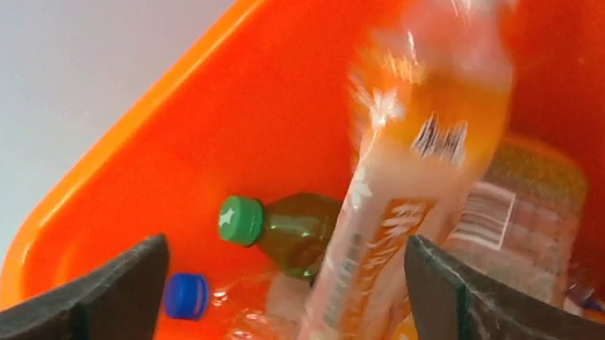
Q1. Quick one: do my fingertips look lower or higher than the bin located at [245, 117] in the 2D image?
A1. lower

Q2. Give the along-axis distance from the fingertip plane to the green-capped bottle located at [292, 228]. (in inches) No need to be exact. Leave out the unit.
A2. 4

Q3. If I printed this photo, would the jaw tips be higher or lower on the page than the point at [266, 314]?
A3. higher

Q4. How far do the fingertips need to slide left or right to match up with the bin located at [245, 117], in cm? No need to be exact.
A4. left 3

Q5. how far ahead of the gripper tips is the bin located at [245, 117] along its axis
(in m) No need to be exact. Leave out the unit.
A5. 0.12

